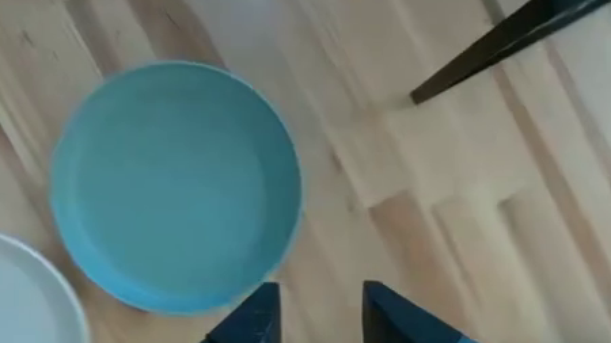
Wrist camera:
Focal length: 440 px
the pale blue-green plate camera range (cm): 34.2
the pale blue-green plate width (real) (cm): 18.7
